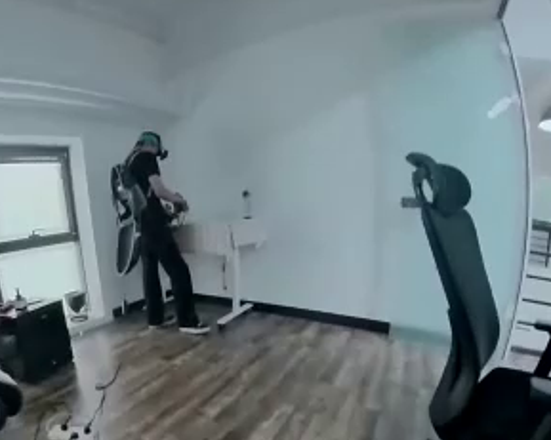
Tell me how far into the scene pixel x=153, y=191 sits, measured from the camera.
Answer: It's 227.3 centimeters away.
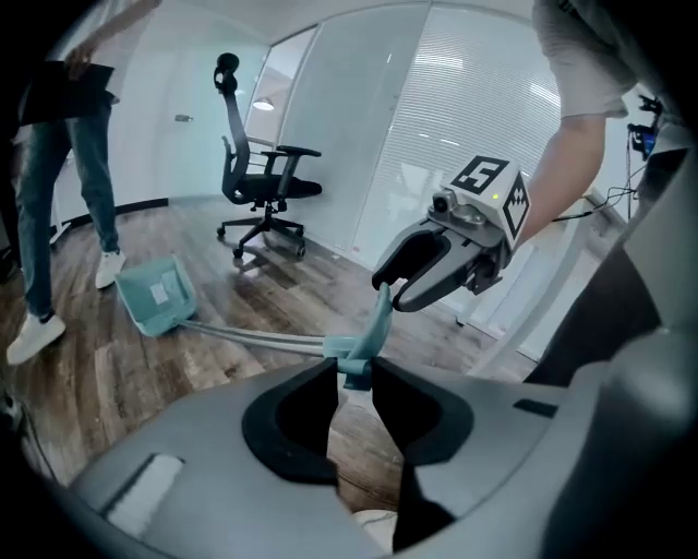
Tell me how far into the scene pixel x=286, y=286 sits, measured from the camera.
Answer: It's 78.2 centimeters away.
